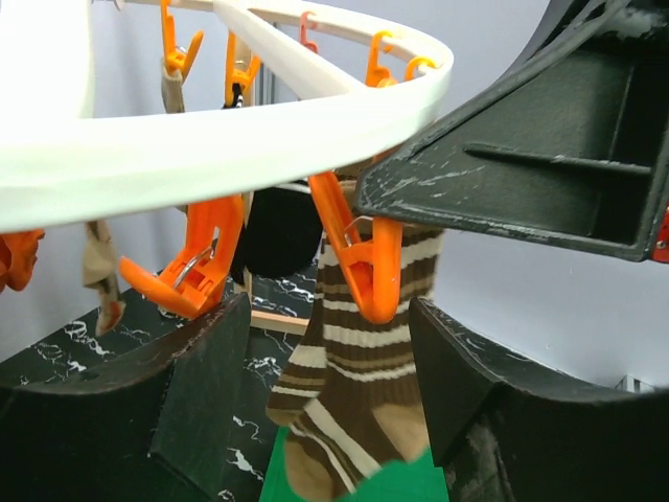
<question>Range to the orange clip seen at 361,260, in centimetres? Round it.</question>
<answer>13 cm</answer>
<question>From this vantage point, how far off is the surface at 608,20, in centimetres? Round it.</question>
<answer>10 cm</answer>
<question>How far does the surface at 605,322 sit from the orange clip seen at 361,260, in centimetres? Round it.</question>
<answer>63 cm</answer>
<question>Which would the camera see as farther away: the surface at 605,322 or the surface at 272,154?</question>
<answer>the surface at 605,322</answer>
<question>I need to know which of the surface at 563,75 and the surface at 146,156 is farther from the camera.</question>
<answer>the surface at 563,75</answer>
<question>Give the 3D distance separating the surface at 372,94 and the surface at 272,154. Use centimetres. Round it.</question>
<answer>3 cm</answer>
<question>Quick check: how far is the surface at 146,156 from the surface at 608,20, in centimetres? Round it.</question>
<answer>12 cm</answer>
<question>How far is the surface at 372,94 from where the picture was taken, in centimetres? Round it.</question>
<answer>10 cm</answer>
